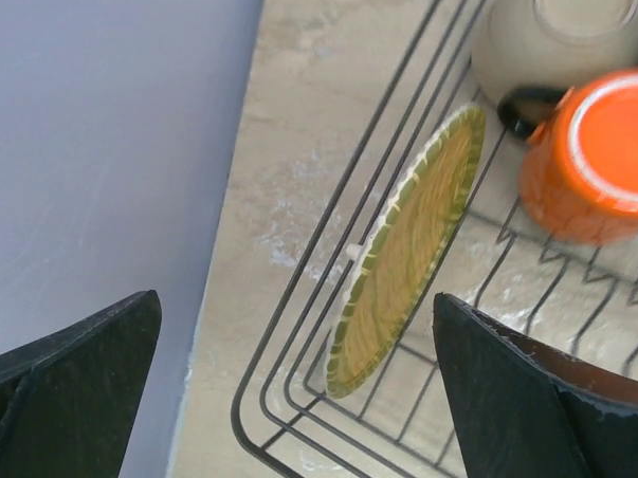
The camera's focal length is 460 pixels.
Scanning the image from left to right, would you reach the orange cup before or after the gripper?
after

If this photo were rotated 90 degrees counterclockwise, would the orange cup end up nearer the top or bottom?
top

